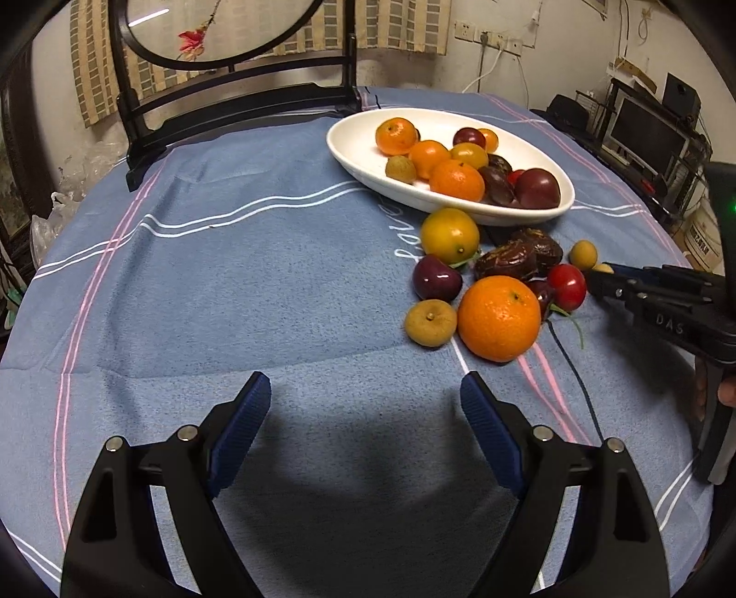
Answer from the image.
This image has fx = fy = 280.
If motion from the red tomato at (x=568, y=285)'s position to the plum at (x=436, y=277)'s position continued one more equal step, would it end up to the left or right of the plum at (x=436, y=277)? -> left
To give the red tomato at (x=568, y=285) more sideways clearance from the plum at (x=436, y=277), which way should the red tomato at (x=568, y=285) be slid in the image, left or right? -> right
